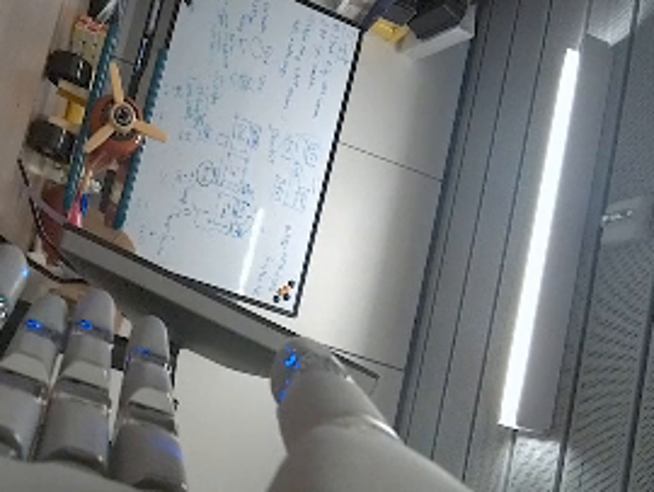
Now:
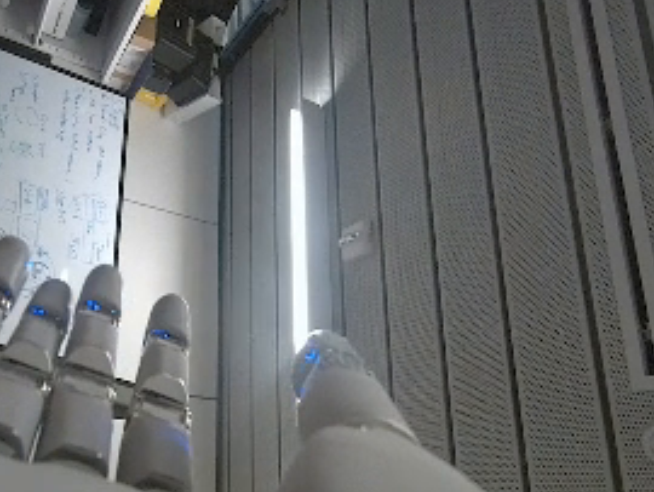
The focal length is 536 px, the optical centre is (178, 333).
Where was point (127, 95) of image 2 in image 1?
[361, 26]
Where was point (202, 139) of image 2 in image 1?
[440, 78]
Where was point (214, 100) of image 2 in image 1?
[465, 33]
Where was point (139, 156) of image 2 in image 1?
[363, 94]
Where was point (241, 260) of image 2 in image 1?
[463, 222]
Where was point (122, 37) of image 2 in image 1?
out of view
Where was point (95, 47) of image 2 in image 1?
out of view
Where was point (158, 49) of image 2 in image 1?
out of view
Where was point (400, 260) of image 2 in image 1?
out of view
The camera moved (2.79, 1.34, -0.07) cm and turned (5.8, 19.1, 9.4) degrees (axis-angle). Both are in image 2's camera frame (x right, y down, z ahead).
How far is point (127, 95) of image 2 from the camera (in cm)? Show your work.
Same point in image 1: (361, 26)
Lens distortion: small, but non-square pixels can throw off triangulation
Depth by eye ≈ 256.6 cm
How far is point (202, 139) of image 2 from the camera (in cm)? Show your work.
Same point in image 1: (440, 78)
Lens distortion: small, but non-square pixels can throw off triangulation
Depth by eye ≈ 299.4 cm
